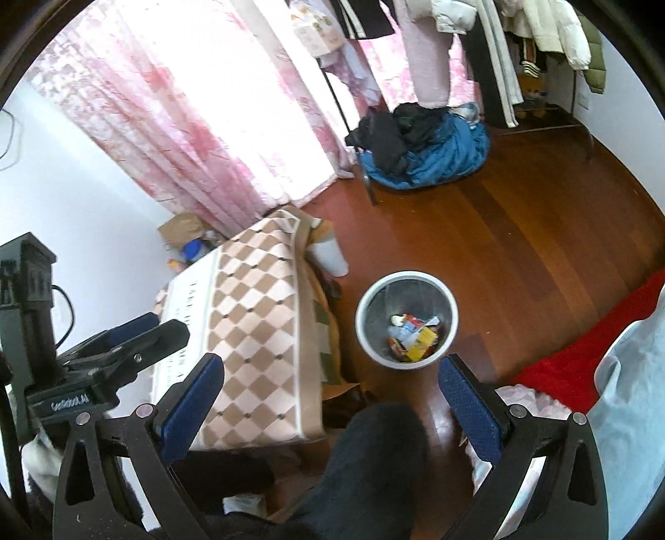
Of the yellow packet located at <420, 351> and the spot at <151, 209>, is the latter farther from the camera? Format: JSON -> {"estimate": true}
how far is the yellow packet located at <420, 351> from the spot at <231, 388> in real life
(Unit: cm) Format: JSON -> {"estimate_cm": 50.1}
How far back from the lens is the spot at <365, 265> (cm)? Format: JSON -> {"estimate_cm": 101.9}
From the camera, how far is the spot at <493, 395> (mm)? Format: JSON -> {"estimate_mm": 75}
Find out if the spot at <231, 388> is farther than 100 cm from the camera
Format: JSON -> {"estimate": false}
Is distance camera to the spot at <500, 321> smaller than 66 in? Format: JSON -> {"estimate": true}
